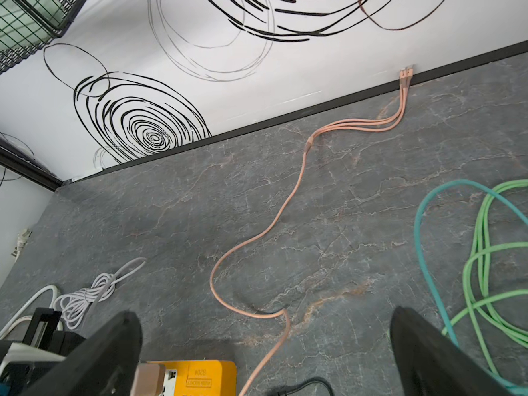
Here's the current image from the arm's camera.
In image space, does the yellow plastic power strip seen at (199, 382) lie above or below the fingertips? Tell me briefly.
In the frame, the yellow plastic power strip seen at (199, 382) is below the fingertips.
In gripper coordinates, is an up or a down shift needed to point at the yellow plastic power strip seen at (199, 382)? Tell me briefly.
Move the gripper down.
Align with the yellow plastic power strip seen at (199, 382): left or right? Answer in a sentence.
The side of the gripper that the yellow plastic power strip seen at (199, 382) is on is the left.
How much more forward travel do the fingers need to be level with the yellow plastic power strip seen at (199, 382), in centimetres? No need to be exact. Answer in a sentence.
The yellow plastic power strip seen at (199, 382) lies ahead of the gripper tips, along the gripper axis, by 10 centimetres.
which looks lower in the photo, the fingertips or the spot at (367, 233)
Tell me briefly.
In the photo, the fingertips appear lower than the spot at (367, 233).
